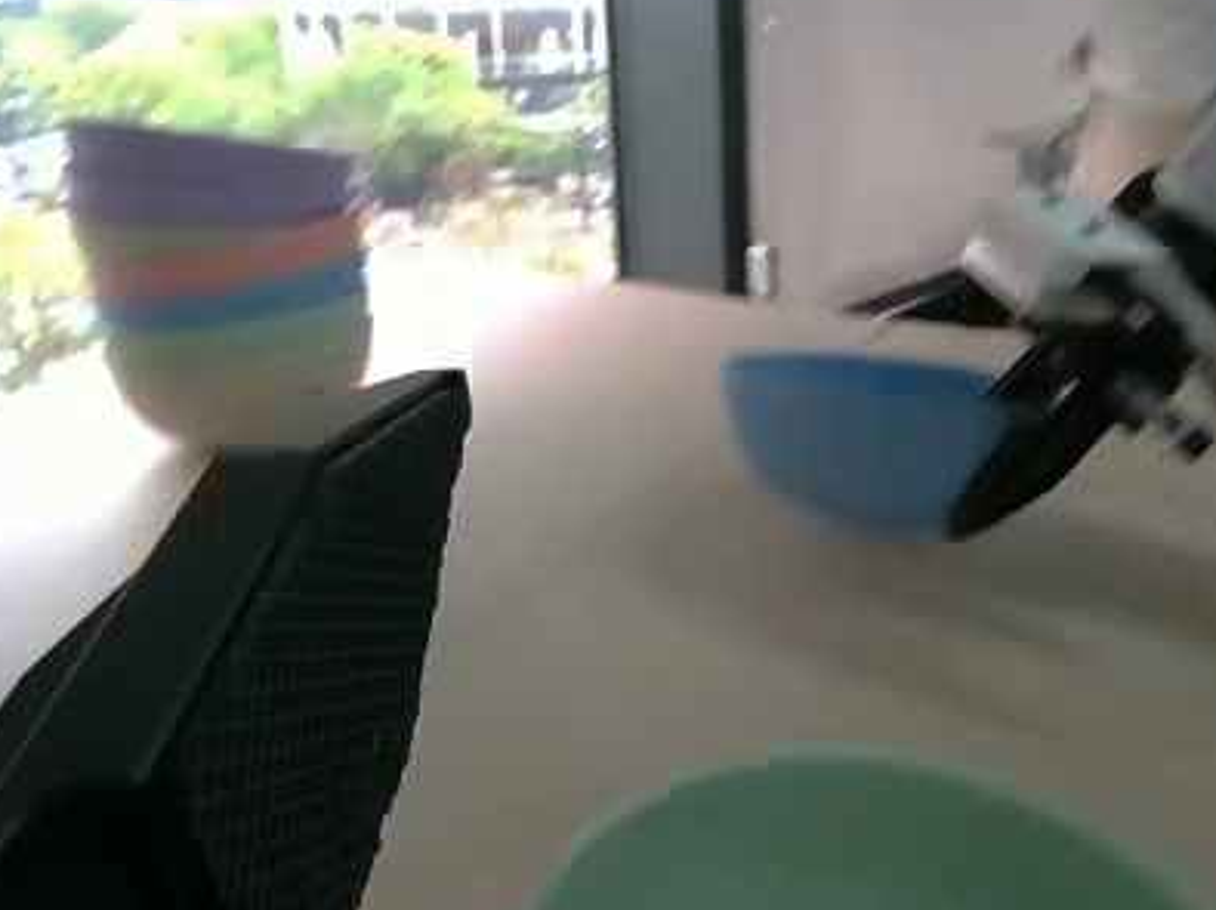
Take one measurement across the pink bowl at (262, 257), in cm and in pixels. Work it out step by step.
True span ≈ 12.7 cm
Edge pixels: (98, 295), (360, 235)
Span in pixels = sqrt((360 - 98)^2 + (295 - 235)^2) = 269 px
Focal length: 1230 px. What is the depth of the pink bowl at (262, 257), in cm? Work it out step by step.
Distance from the camera = focal length * true span / span in pixels = 1230 * 12.7 / 269 = 58.1 cm
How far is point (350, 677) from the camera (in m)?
0.075
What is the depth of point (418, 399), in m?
0.093
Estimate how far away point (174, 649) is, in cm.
6.2
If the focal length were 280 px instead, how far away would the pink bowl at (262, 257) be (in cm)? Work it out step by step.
Distance from the camera = focal length * true span / span in pixels = 280 * 12.7 / 269 = 13.2 cm
